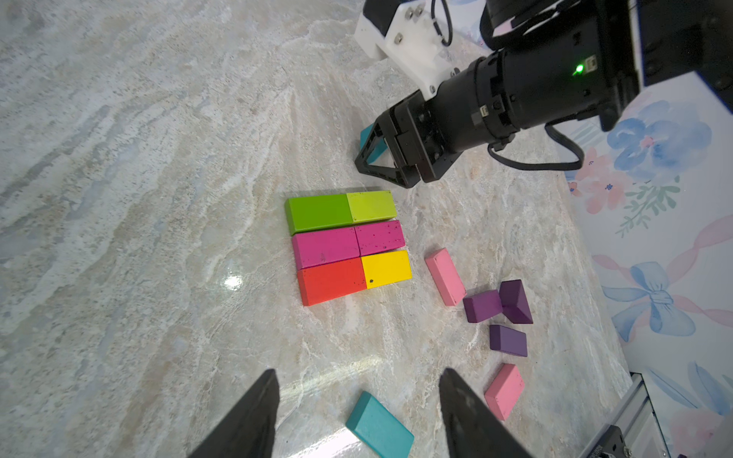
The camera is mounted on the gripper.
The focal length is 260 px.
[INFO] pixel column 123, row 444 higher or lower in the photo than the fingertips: lower
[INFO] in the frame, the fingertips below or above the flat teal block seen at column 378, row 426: above
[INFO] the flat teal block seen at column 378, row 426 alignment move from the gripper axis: 1.5 cm right, then 14.8 cm down
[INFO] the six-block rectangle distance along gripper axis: 15.3 cm
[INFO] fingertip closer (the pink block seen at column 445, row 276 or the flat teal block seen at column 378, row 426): the flat teal block
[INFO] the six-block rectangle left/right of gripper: left
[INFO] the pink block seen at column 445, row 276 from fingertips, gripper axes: 10.0 cm right, then 9.2 cm down, then 18.8 cm forward
